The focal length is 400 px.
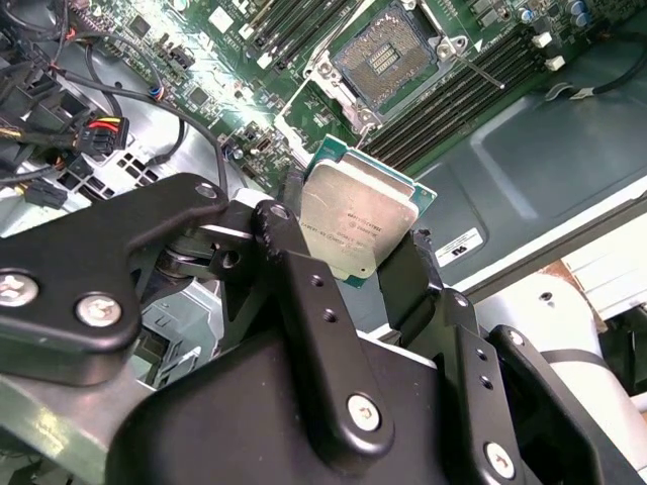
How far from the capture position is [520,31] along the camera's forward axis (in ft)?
0.890

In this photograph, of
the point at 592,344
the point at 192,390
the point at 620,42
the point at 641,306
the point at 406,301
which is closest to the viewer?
the point at 192,390

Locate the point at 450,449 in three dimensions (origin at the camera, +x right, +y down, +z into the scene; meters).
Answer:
(0.023, 0.038, 0.072)

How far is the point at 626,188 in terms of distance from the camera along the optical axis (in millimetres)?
180

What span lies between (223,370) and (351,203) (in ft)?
0.289

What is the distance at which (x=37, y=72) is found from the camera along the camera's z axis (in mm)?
245

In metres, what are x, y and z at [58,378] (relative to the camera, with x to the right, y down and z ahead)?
(-0.040, 0.021, 0.060)

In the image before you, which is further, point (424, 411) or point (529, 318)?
point (529, 318)

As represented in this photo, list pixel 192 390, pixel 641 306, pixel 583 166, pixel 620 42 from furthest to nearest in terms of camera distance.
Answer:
pixel 641 306, pixel 620 42, pixel 583 166, pixel 192 390

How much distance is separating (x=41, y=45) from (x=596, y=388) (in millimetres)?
500

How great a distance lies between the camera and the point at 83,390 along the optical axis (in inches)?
2.44

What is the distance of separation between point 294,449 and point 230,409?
11mm

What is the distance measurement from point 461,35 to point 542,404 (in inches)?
10.25

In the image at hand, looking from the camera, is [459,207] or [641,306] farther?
[641,306]

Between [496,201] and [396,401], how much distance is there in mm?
207

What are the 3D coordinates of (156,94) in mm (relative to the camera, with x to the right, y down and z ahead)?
(-120, -105, 286)

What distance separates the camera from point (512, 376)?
0.345ft

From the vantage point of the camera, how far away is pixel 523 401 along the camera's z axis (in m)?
0.100

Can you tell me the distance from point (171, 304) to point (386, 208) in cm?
23.7

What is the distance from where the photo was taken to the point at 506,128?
0.298 m

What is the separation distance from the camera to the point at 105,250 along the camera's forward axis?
7.4 centimetres

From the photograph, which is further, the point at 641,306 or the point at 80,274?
the point at 641,306

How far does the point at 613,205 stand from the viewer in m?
0.184
